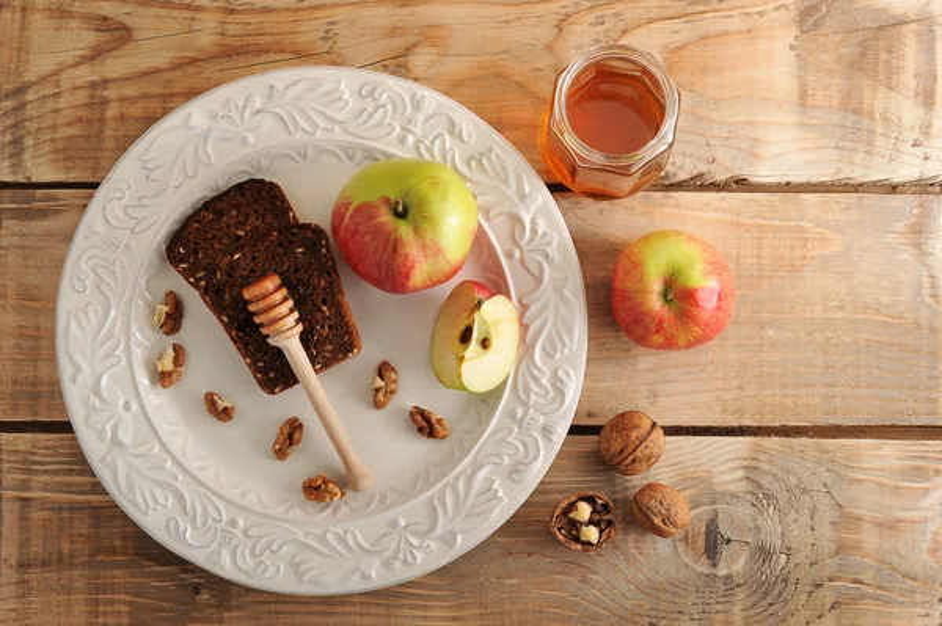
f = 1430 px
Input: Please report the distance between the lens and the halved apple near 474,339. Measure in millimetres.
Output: 751 mm.
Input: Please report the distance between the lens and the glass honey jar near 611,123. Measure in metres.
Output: 0.774 m.
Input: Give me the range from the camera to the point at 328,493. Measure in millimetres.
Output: 771 mm.
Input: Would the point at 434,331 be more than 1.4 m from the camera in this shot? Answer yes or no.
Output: No.
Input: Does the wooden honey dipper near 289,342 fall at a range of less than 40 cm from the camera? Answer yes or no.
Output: No.
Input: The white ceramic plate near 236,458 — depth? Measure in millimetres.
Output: 783 mm.
